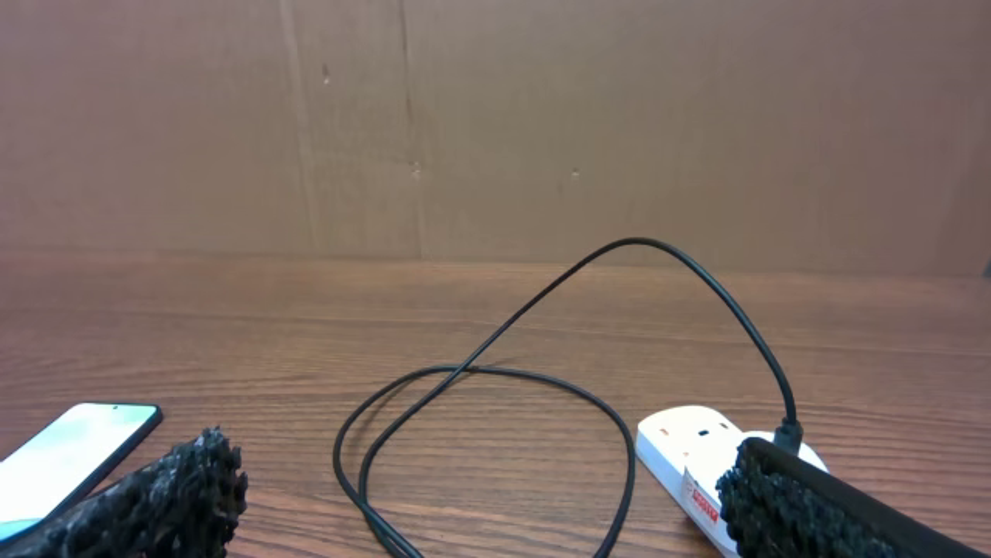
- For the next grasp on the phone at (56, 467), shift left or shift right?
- Left
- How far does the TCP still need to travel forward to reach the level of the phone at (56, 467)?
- About 17 centimetres
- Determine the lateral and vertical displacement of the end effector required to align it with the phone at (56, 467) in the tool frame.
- Left by 29 centimetres / down by 18 centimetres
